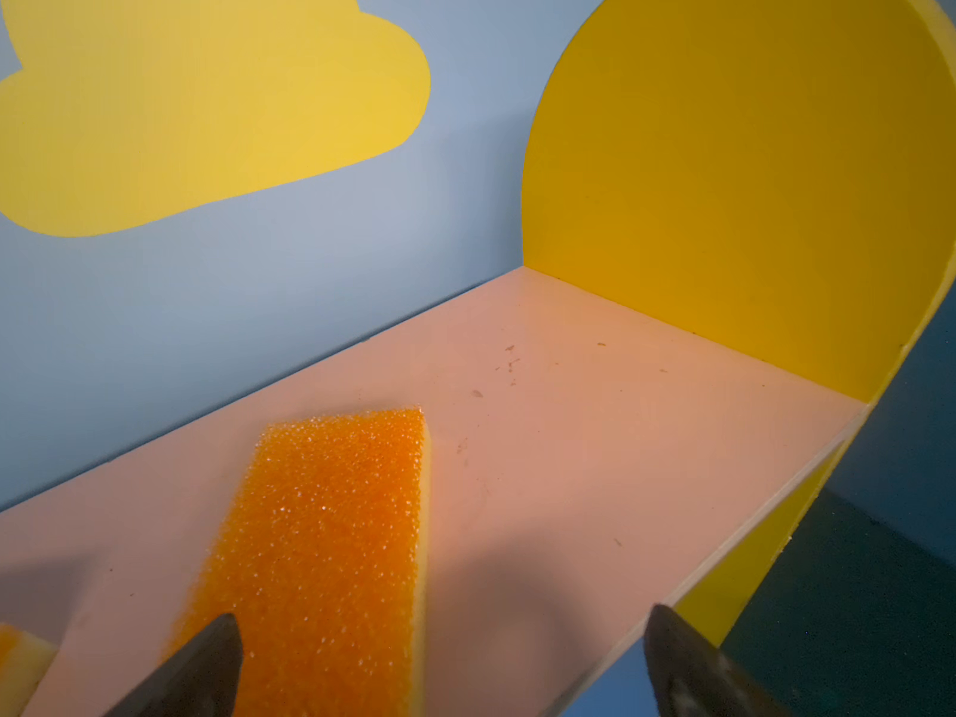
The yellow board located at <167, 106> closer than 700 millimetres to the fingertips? yes
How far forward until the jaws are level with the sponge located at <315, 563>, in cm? 3.6 centimetres
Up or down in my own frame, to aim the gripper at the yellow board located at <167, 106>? up
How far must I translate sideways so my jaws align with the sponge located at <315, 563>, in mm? 40 millimetres left
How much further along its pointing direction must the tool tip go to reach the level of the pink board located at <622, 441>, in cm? 7.8 centimetres
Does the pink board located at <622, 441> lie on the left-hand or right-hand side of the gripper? right
